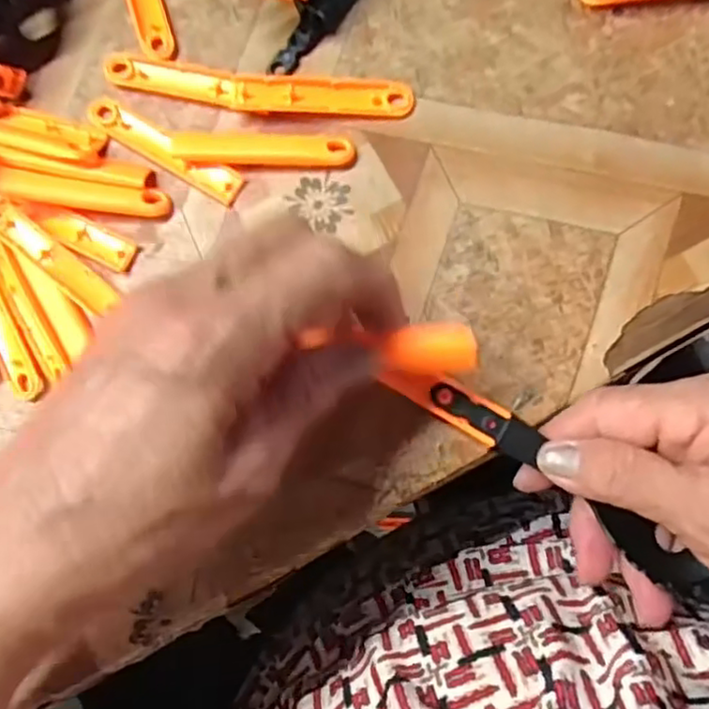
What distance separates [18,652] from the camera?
168 millimetres

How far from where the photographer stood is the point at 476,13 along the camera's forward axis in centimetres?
28.6

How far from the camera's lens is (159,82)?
292mm

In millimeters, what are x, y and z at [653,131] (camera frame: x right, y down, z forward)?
(122, -91, 271)

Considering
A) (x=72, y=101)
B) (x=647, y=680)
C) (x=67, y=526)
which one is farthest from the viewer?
(x=72, y=101)

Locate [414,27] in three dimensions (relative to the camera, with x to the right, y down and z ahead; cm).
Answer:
(2.6, -14.2, 28.8)

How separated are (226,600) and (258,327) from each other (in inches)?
5.32

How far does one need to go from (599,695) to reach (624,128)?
0.706ft

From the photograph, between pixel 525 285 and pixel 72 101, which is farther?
pixel 72 101

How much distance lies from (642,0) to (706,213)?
0.306 ft

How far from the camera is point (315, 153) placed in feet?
0.91

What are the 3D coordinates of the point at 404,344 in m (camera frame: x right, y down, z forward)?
(0.016, -0.003, 0.217)

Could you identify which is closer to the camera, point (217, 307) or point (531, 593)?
point (217, 307)

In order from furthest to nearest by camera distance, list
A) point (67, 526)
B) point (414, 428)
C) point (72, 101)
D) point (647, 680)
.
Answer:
point (72, 101), point (414, 428), point (647, 680), point (67, 526)

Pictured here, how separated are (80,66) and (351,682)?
294 mm

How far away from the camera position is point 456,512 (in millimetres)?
378

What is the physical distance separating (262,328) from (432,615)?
6.86 inches

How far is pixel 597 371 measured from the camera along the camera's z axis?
0.26 meters

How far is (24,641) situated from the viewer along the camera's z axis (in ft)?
0.55

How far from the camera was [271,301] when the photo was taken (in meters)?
0.18

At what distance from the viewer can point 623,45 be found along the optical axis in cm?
27.8

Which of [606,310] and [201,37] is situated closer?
[606,310]

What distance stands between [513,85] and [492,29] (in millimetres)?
27
